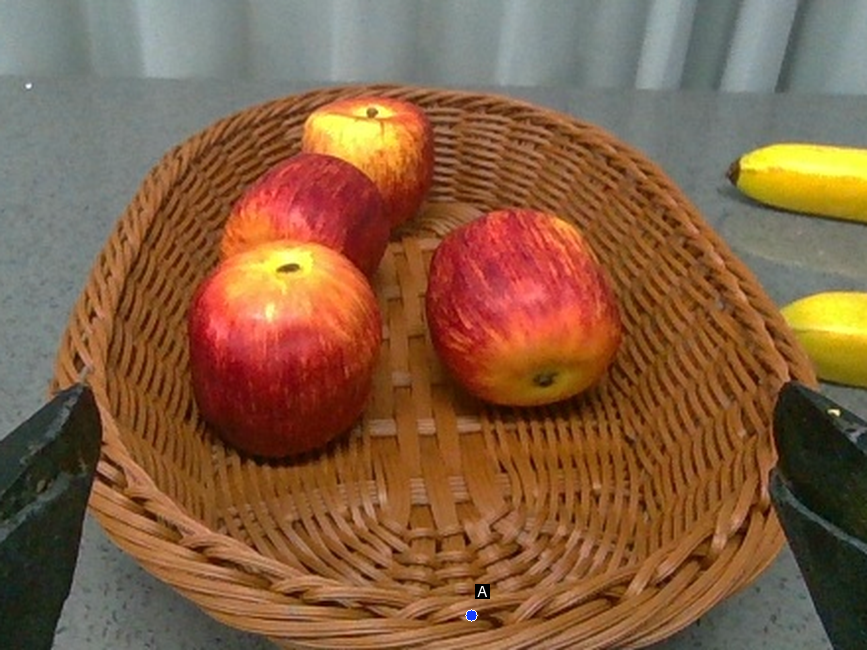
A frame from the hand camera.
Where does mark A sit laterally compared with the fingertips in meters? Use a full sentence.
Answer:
To be in line with mark A, the fingertips should slide 0.017 meters right.
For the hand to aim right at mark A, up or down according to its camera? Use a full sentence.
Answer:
Going by the hand-eye camera, the hand must shift toward mark A down.
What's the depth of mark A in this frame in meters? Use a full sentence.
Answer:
The depth at mark A is 0.167 meters.
